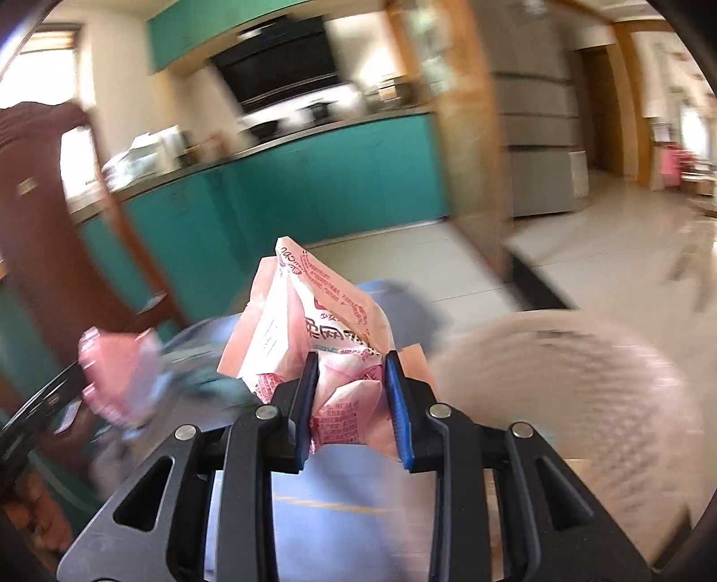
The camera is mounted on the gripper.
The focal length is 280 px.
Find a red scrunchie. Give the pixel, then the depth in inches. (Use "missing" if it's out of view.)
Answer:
missing
Where in the image do you see a pink printed packet, and how far from the camera (in inches)? (Use "missing" if it's out of view.)
Answer:
(314, 331), 4.4 in
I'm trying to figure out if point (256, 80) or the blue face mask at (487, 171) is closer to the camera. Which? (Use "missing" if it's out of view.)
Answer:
missing
